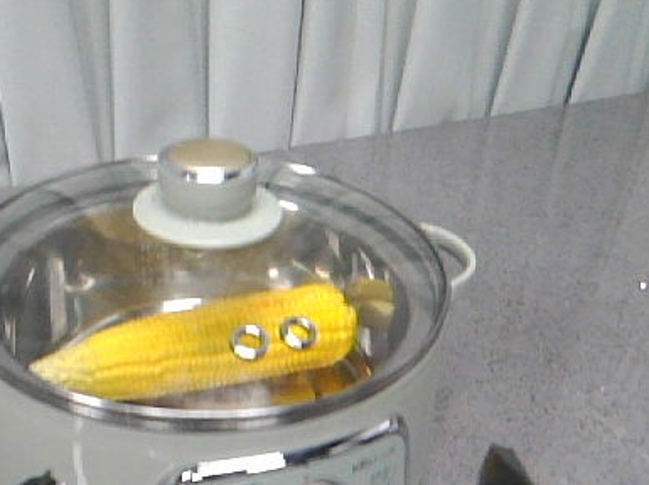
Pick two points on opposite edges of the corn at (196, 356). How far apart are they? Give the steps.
Physical size ~ 4.3 cm
Edges: (188, 309), (203, 390)
Apparent size = sqrt((203 - 188)**2 + (390 - 309)**2) = 82 px
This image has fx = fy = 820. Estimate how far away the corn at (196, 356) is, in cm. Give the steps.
Distance from the camera = focal length * physical size / apparent size = 820 * 4.3 / 82 = 43.0 cm
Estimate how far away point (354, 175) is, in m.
0.813
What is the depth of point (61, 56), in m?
0.692
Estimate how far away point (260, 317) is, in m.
0.434
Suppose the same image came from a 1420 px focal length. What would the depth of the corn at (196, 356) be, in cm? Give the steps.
Distance from the camera = focal length * physical size / apparent size = 1420 * 4.3 / 82 = 74.5 cm
